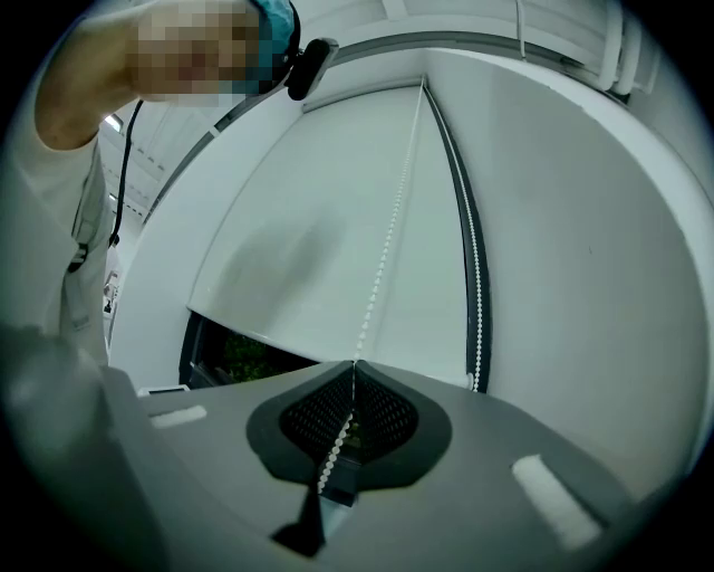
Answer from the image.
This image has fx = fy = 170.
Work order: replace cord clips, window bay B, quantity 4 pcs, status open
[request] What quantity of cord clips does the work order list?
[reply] 4 pcs
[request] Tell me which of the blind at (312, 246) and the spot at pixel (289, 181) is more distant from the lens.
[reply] spot at pixel (289, 181)
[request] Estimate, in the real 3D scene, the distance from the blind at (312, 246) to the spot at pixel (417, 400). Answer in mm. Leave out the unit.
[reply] 314
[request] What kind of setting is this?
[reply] It is an indoor space beside a window, with pale walls and pipes near the ceiling.
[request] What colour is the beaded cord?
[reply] The beaded cord is white.
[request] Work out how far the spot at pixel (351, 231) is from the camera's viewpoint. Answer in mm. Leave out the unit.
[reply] 309
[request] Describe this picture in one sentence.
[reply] A fisheye view shows a gripper at a beaded cord hanging in front of a pale window blind, with a person whose face is blurred leaning in at the upper left.
